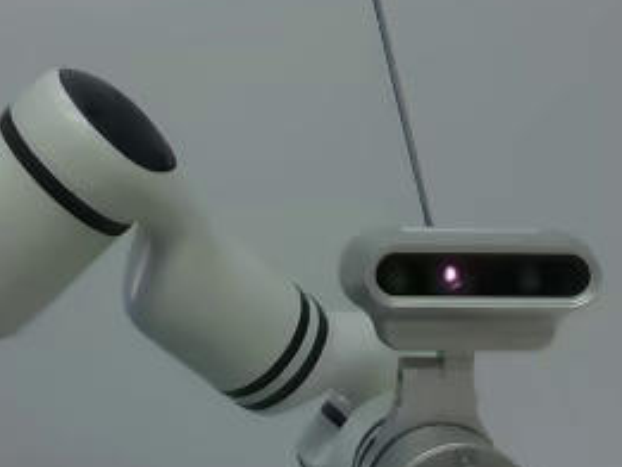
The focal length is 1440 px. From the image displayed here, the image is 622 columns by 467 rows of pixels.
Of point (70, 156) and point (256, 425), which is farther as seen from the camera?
point (256, 425)

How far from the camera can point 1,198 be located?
551 mm

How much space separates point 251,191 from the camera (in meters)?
0.904

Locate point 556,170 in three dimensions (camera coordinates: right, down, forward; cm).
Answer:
(15.5, -4.0, 91.2)

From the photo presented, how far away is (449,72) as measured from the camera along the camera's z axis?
905 millimetres

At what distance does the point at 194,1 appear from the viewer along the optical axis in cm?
89.6

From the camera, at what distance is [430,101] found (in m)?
0.906

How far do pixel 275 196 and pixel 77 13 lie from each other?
0.168m

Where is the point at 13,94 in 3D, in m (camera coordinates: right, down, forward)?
(-0.185, -0.087, 0.894)

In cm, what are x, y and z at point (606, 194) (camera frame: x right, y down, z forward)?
(18.7, -2.5, 91.4)

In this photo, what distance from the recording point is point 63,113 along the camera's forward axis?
1.832 feet

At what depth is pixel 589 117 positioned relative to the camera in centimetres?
91.1

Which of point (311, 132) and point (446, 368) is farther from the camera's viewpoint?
point (311, 132)

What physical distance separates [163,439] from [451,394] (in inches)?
13.86

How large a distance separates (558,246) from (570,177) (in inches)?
13.45

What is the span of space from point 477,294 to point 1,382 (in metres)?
0.426

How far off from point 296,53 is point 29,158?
1.214ft

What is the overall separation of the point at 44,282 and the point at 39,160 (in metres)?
0.050

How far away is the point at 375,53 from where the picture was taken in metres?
0.902

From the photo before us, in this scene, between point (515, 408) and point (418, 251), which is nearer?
point (418, 251)

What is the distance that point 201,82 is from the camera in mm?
899
